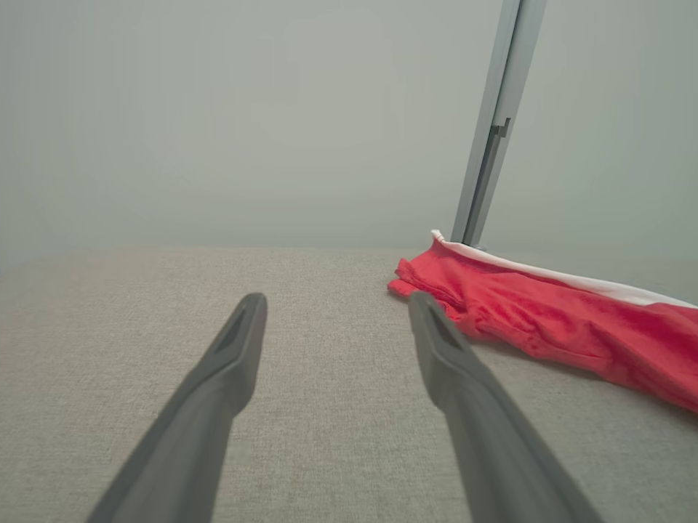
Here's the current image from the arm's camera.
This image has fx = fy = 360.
1. Tell me the distance between the camera and point <99, 196>. Report lengths in cm. No need to be exact.
64cm
2. Give the pixel coordinates of the garment.
<592, 333>
